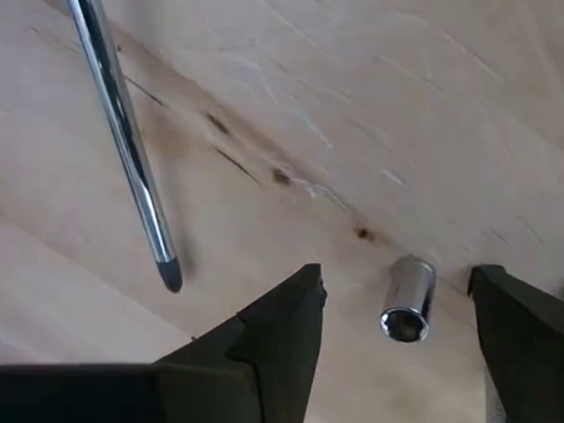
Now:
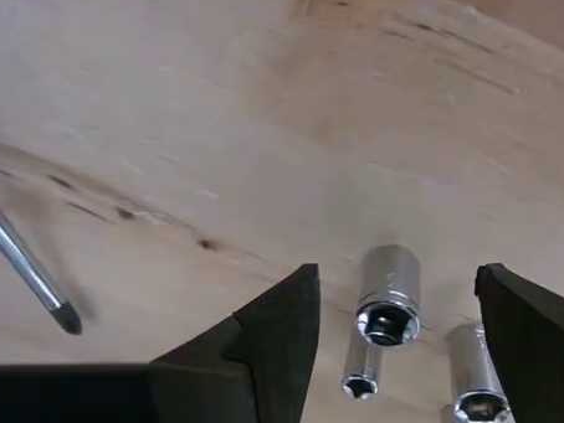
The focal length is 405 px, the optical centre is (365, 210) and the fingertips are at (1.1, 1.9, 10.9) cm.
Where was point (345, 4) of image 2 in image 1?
out of view
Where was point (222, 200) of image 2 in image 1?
[407, 189]
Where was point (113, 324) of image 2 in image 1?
[212, 287]
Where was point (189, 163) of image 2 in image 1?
[386, 137]
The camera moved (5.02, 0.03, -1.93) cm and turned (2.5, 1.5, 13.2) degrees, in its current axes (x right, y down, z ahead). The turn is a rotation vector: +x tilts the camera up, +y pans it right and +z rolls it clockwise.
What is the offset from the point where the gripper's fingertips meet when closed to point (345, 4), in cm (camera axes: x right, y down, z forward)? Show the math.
Match in image 1: out of view, so can't triangulate
Estimated depth ~ 9.2 cm
Right of the camera = (x - centre x) * depth / focal length = (345 - 365) * 9.2 / 405 = -0.5 cm
Down from the camera = (y - centre y) * depth / focal length = (4 - 210) * 9.2 / 405 = -4.7 cm
Offset = (right, down, depth) - fingertips = (-0.5, -4.7, 9.2) - (1.1, 1.9, 10.9) = (-1.6, -6.6, -1.7) cm
Between the fingers? no
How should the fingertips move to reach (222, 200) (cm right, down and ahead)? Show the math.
Match in image 1: (407, 189)
Lens distortion: small
Without the rotation = (407, 189) rotated by (-2.5, -1.5, -13.2) degrees = (392, 199)
Disparity in x = 392 - 222 = 170 px
Pixels from centre = 392 - 365 = 27 px
Depth = (focal length * move right - pixels from centre * move ahead) / disparity = (405 * 5.02 - 27 * (-1.93)) / 170 = (2033.1 - (-52.11)) / 170 = 2085.21 / 170 = 12.3 cm
Right of the camera = (x - centre x) * depth / focal length = (222 - 365) * 12.3 / 405 = -4.3 cm
Down from the camera = (y - centre y) * depth / focal length = (200 - 210) * 12.3 / 405 = -0.3 cm
Offset = (right, down, depth) - fingertips = (-4.3, -0.3, 12.3) - (1.1, 1.9, 10.9) = (-5.4, -2.2, 1.4) cm
Between the fingers? no
